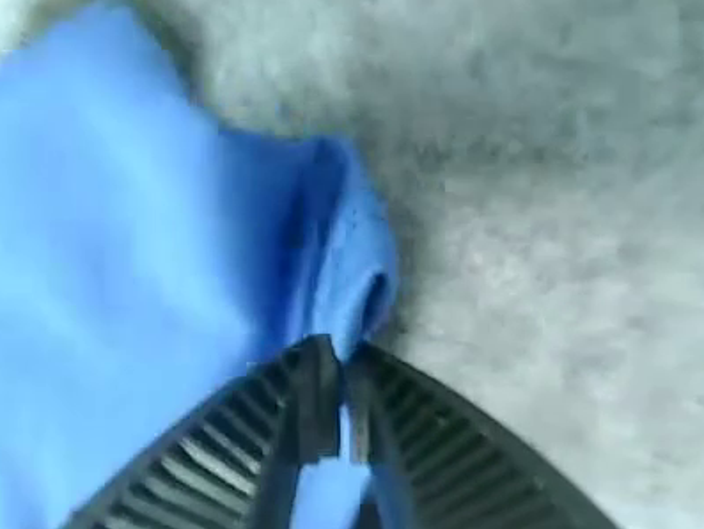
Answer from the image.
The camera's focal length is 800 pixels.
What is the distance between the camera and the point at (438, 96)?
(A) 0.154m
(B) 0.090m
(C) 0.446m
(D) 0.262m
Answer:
A
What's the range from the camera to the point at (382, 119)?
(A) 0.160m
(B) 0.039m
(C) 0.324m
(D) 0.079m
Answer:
A
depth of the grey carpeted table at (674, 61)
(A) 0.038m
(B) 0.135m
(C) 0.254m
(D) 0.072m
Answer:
B
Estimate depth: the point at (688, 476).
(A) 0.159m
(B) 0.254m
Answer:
A
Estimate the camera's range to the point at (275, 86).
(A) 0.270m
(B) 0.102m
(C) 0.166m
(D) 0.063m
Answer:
C
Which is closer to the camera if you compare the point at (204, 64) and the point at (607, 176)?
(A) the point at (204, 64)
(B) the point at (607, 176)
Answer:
B
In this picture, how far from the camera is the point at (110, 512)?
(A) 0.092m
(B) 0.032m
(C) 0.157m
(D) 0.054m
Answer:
A
